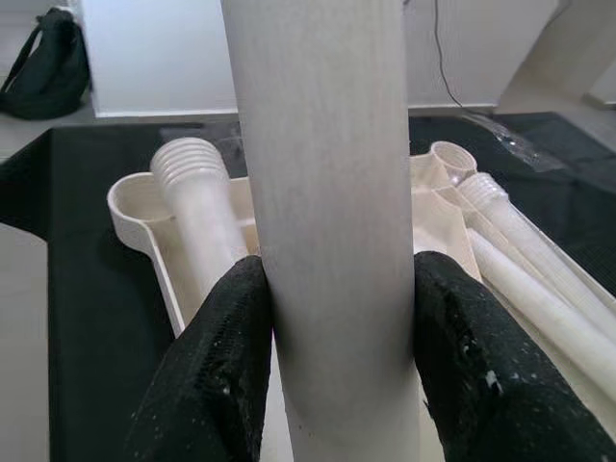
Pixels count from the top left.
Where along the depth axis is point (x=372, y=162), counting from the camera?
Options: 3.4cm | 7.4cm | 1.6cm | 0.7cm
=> 7.4cm
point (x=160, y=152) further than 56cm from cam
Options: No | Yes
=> No
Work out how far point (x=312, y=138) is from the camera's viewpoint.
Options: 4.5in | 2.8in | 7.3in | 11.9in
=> 2.8in
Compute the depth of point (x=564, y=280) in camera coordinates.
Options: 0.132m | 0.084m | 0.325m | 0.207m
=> 0.325m
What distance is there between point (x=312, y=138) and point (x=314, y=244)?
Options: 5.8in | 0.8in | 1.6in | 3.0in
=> 0.8in
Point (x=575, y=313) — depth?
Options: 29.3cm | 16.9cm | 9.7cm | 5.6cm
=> 29.3cm
